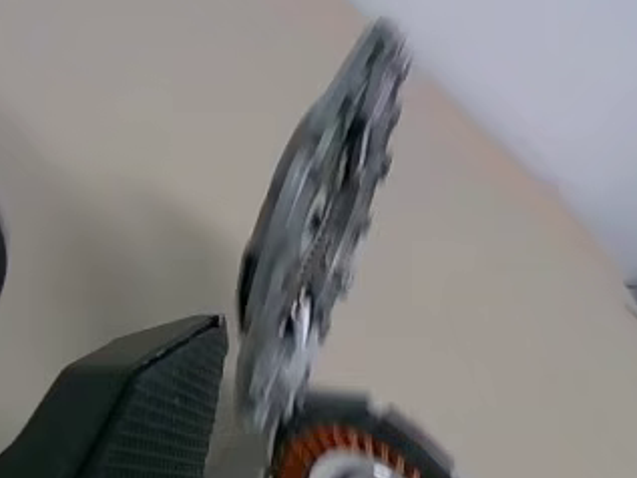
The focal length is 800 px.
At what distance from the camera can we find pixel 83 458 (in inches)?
2.59

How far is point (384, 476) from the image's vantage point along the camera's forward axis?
8.20 inches

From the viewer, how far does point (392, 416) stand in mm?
230

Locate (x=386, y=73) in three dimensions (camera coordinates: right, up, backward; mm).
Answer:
(14, 33, -163)

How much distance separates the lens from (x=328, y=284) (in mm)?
187

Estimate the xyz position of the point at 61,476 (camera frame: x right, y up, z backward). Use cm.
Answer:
(-2.0, -1.9, -6.4)

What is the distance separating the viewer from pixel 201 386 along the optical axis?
9.6 cm

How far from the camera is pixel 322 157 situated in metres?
0.15

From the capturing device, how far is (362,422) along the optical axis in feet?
0.72

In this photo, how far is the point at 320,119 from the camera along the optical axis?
15.6cm

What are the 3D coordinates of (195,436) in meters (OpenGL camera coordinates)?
(-0.014, -0.023, -0.094)

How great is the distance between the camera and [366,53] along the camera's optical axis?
160 mm

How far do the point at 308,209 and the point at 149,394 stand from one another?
81mm
